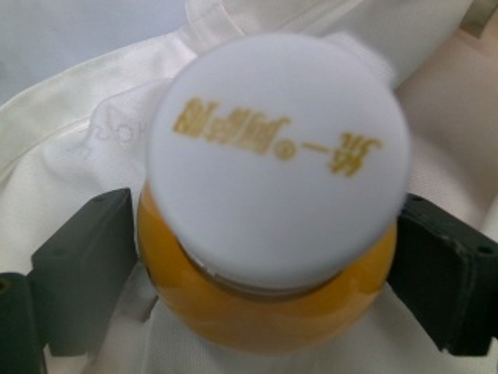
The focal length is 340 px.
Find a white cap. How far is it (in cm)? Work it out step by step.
Location: (280, 155)
Edge pixels: (173, 228), (385, 87)
Apparent size = sqrt((385 - 173)**2 + (228 - 87)**2) = 255 px
Physical size ~ 2.7 cm
Depth = focal length * physical size / apparent size = 340 * 2.7 / 255 = 3.6 cm
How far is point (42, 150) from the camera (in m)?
0.157
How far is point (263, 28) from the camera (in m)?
0.159
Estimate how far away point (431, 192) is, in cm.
12.7
